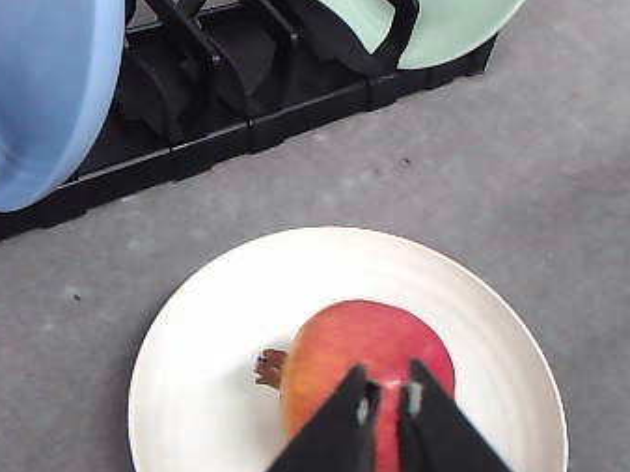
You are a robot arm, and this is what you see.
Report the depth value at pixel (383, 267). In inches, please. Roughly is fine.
The depth is 18 in.
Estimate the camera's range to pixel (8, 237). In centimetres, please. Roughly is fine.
The depth is 46 cm.
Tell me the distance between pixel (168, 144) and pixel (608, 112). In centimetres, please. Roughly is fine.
That's roughly 32 cm.
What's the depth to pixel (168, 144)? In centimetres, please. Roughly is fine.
49 cm or so.
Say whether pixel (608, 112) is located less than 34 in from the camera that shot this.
Yes
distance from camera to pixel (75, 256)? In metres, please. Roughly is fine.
It's roughly 0.45 m from the lens.
